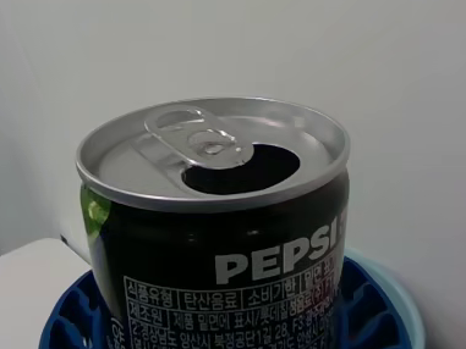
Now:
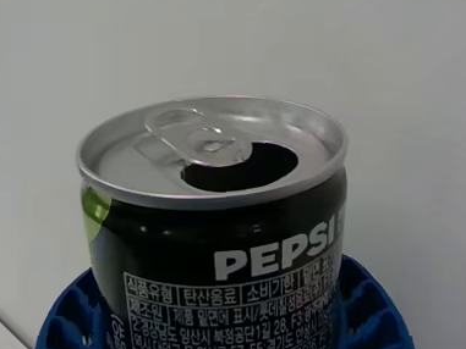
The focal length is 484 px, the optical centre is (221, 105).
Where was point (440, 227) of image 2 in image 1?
[383, 146]
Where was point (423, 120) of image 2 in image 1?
[364, 81]
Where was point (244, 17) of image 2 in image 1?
[270, 36]
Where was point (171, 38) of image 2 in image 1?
[233, 53]
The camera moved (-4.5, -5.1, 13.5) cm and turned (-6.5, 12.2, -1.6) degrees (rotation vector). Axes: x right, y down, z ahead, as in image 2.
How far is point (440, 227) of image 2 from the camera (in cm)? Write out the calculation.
Same point in image 1: (383, 146)
Lens distortion: small
Corrected for the turn = (383, 146) rotated by (6.5, -12.2, 1.6) degrees = (274, 93)
Shift in x = 274 - 440 = -166 px
Pixels from centre = 274 - 221 = 53 px
Depth = (focal length * move right - pixels from centre * move ahead) / shift = (484 * (-4.5) - 53 * 13.5) / (-166) = (-2178 - 715.5) / (-166) = -2893.5 / (-166) = 17.4 cm
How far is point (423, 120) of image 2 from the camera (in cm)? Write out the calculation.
Same point in image 1: (364, 81)
Lens distortion: small
Corrected for the turn = (364, 81) rotated by (6.5, -12.2, 1.6) degrees = (259, 30)
Shift in x = 259 - 423 = -164 px
Pixels from centre = 259 - 221 = 38 px
Depth = (focal length * move right - pixels from centre * move ahead) / shift = (484 * (-4.5) - 38 * 13.5) / (-164) = (-2178 - 513) / (-164) = -2691 / (-164) = 16.4 cm
